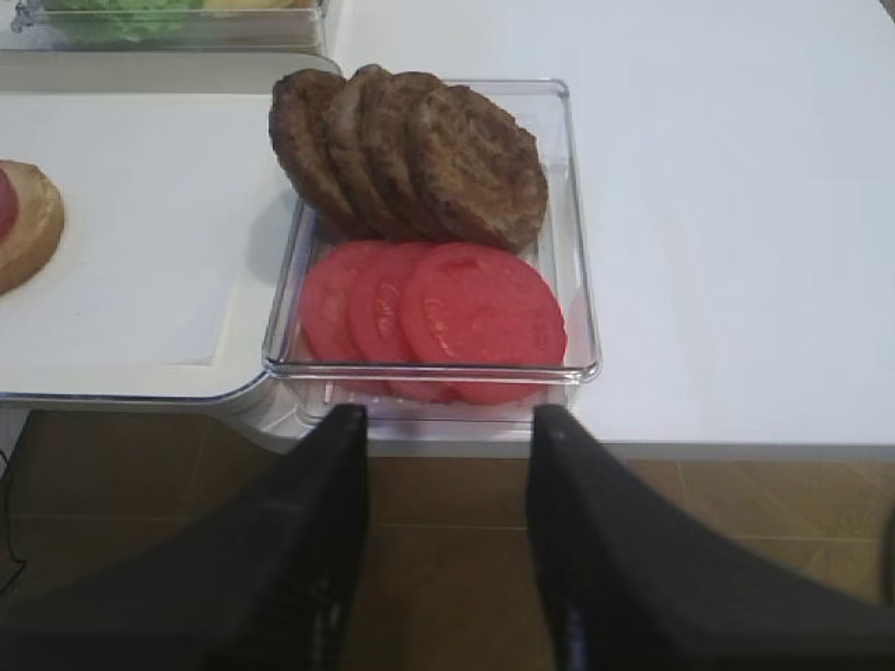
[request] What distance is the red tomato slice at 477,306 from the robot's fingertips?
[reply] Approximately 19.3 cm.
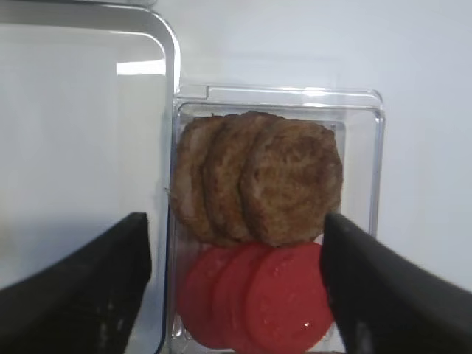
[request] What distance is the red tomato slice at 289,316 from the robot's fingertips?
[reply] Approximately 16.6 cm.
